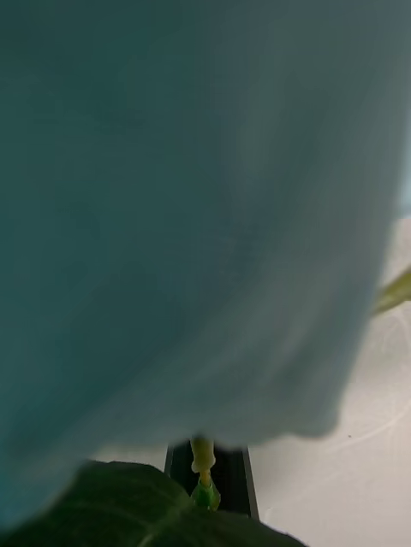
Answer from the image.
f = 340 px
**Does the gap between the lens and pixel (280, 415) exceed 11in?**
no

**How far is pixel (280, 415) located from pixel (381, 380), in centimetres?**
3.8cm

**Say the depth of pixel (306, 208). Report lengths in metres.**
0.119m

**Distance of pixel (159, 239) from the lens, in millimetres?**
106mm

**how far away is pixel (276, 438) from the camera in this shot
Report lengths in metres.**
0.124m

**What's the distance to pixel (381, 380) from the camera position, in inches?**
4.6in

